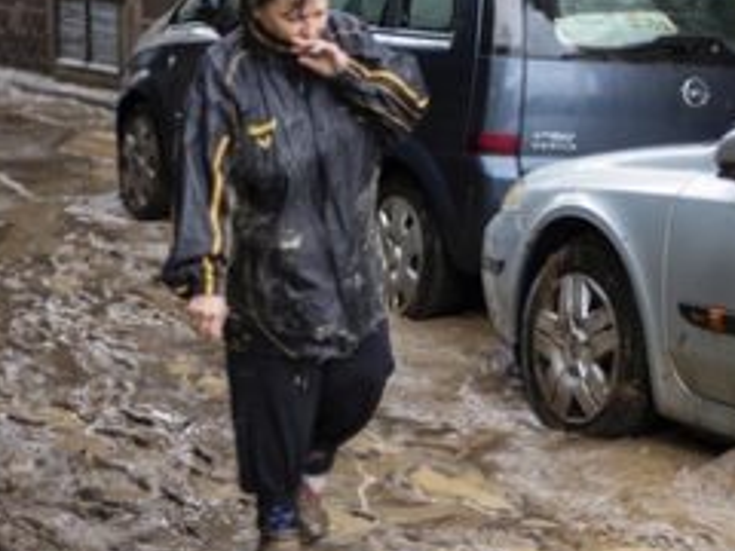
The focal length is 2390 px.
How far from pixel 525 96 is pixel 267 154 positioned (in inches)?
112

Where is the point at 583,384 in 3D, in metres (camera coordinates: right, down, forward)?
(0.63, 0.32, 6.94)

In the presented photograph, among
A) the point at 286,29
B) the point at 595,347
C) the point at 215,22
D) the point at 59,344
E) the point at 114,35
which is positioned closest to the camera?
the point at 286,29

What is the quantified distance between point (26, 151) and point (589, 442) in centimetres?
801

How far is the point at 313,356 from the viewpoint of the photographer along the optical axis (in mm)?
5532

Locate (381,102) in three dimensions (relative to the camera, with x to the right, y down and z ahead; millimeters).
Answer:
(32, -398, 5504)

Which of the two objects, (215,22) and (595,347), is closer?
(595,347)

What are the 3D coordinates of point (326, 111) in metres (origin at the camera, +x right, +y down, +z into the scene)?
(-0.09, -0.38, 5.51)

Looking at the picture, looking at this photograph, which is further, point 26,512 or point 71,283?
point 71,283

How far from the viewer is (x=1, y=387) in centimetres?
764

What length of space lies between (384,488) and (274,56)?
146 centimetres

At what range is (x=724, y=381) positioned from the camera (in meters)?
6.33

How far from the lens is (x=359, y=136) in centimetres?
556

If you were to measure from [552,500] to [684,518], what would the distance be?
1.33 ft

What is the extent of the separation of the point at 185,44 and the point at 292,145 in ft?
16.7

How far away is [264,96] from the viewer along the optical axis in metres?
5.47

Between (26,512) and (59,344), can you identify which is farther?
(59,344)

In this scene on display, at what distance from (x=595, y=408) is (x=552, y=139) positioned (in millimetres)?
1569

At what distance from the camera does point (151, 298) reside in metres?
9.16

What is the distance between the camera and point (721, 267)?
20.6ft

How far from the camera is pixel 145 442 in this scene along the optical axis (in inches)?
273

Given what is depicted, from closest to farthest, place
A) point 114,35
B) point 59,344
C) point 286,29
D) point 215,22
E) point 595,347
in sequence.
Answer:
point 286,29 < point 595,347 < point 59,344 < point 215,22 < point 114,35

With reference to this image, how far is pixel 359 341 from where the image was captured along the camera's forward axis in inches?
220
